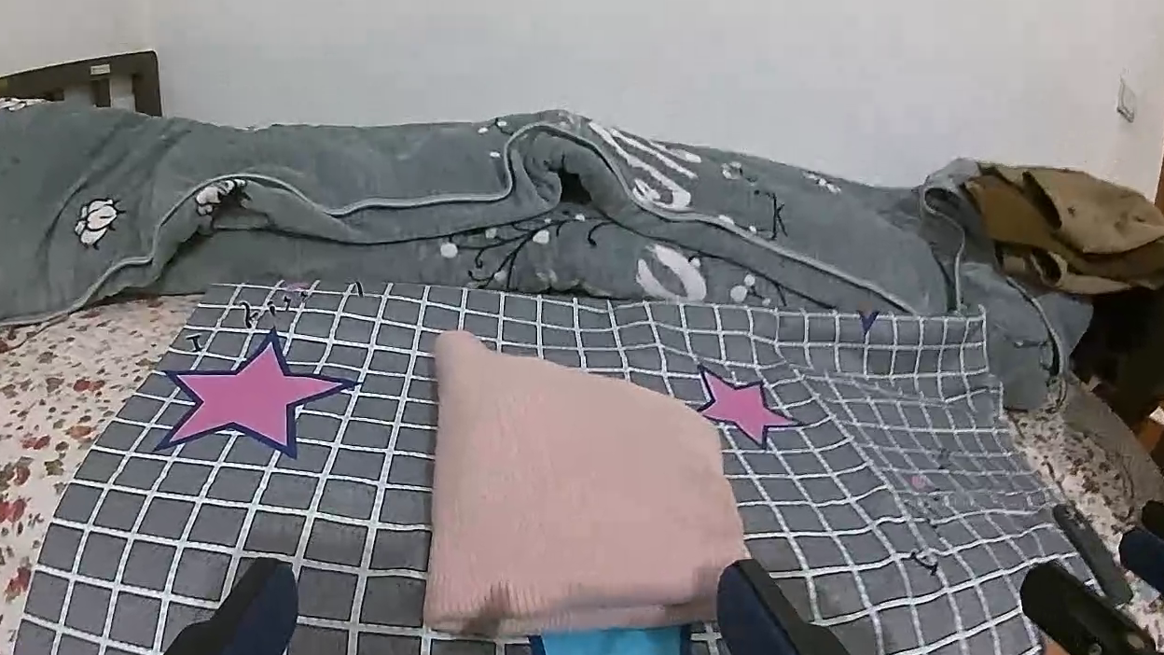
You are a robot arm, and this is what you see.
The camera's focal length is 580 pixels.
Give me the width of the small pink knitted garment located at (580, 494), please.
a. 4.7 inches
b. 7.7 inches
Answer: b
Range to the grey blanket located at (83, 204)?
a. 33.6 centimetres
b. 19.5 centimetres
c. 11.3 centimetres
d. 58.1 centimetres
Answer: d
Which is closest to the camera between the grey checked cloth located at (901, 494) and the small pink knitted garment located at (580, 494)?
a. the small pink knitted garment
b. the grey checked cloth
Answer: a
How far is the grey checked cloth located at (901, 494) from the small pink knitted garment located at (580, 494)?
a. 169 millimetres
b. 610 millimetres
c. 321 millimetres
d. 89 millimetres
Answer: c
